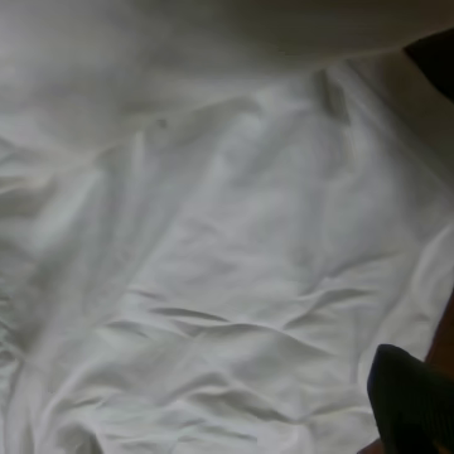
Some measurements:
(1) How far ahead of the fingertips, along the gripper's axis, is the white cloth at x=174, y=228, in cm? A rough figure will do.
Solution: Approx. 8 cm.
